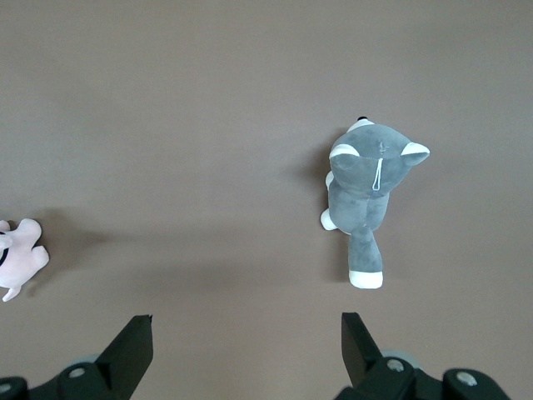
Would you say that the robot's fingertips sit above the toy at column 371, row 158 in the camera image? No.
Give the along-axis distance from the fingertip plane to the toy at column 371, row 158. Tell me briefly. Roughly 29.6 centimetres.
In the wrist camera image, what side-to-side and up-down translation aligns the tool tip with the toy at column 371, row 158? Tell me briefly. Jog 15.6 centimetres right and 8.5 centimetres up.
